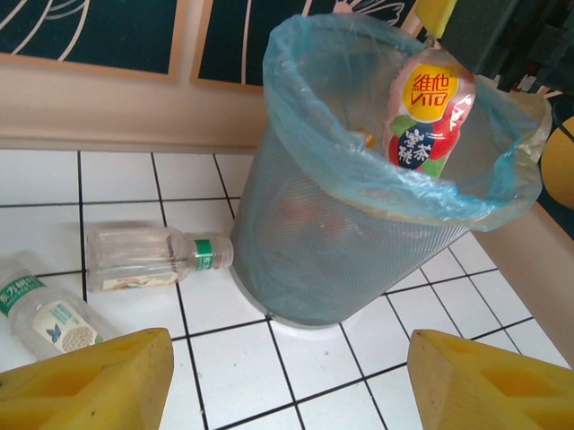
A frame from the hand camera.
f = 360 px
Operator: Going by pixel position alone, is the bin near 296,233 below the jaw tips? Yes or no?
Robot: No.
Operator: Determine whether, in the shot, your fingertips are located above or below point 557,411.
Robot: Above.
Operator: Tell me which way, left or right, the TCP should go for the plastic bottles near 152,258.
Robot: left
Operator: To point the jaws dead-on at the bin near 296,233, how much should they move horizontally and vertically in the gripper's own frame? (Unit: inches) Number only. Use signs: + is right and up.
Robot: 0.3, -3.4
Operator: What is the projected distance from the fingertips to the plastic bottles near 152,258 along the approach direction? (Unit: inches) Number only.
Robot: 10.0
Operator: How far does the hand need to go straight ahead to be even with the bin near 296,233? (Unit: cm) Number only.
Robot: 21.7
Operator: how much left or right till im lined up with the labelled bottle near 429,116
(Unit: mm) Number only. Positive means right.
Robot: 110
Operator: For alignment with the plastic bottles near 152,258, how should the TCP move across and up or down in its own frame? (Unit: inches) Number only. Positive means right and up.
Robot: -5.7, -5.4
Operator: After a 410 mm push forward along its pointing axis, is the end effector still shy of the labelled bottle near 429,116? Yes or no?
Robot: No.
